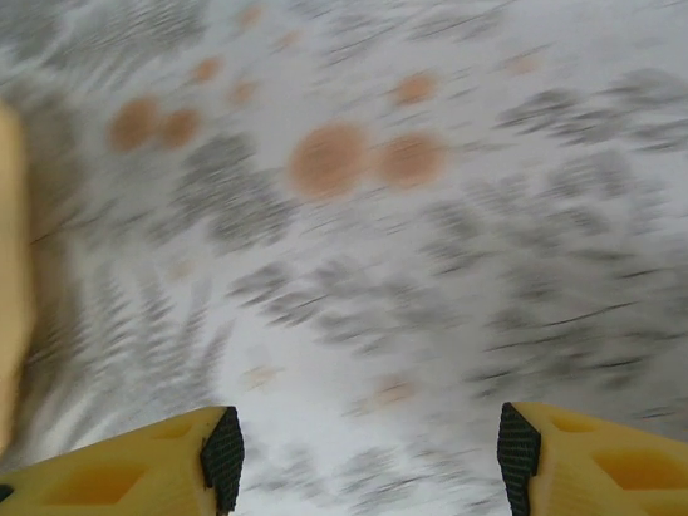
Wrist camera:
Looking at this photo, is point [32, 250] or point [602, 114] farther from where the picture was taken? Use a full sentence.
Out of point [32, 250] and point [602, 114], the one further from the camera is point [32, 250].
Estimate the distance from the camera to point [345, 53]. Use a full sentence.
The distance between the lens and point [345, 53] is 253mm.
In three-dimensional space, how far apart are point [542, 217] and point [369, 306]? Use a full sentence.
As the crow flies, point [542, 217] to point [369, 306] is 77mm.
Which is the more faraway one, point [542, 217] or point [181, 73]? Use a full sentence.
Out of point [542, 217] and point [181, 73], the one further from the camera is point [181, 73].
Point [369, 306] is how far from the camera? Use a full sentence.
The picture puts point [369, 306] at a depth of 202mm.
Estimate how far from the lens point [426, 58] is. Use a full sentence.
The distance between the lens and point [426, 58] is 230mm.
